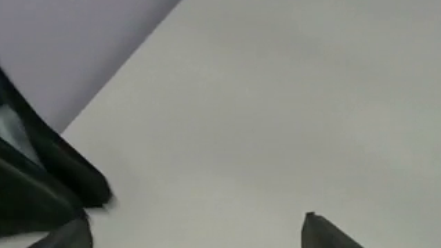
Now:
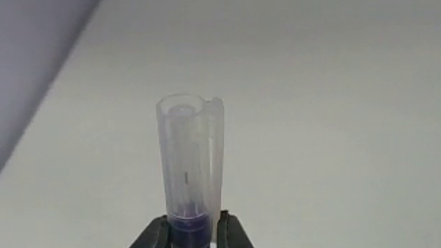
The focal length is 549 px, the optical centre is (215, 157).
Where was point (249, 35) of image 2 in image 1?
out of view
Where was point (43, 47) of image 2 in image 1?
out of view
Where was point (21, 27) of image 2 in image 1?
out of view
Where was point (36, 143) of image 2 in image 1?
out of view
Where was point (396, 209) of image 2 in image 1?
out of view
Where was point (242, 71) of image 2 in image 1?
out of view
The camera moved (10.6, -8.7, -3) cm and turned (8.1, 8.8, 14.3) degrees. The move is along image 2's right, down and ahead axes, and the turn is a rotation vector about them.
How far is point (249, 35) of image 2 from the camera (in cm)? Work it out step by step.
Same point in image 1: out of view, so can't triangulate
Estimated depth: about 62.5 cm
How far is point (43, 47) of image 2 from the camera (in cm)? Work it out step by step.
Same point in image 1: out of view, so can't triangulate
Estimated depth: about 83.4 cm
